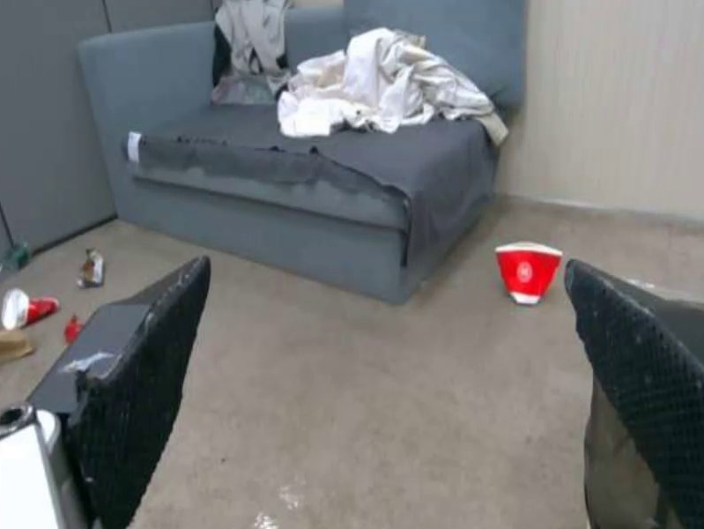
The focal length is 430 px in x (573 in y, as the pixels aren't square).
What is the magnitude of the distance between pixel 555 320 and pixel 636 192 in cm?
68.7

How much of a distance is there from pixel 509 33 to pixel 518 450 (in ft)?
3.49

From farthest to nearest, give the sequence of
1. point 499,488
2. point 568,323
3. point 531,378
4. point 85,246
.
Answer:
1. point 85,246
2. point 568,323
3. point 531,378
4. point 499,488

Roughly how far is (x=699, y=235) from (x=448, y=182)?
82.3 centimetres

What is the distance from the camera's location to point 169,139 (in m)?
1.42

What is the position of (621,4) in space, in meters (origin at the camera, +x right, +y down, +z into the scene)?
(0.820, -0.592, 1.334)

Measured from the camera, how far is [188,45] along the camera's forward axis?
1.80 metres

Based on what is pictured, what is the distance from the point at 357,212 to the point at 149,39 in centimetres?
115.9

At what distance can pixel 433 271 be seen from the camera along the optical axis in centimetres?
124.2

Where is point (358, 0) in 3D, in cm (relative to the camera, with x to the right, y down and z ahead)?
(2.2, -70.8, 154.9)

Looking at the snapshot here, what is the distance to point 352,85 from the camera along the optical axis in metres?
1.35

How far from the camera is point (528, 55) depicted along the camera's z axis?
4.896ft

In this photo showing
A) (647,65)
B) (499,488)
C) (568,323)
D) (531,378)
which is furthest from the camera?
(647,65)

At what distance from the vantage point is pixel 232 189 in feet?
4.30

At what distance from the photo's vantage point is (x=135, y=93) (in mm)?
1651

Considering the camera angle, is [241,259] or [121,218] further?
[121,218]

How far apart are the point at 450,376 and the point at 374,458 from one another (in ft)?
0.81

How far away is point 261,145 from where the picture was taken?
1.23 meters

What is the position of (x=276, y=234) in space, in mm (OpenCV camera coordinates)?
(-225, -65, 1282)

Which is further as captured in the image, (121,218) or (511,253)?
(121,218)

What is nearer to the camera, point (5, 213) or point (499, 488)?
point (499, 488)

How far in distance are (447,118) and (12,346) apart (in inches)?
50.68

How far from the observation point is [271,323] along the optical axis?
107.7 cm
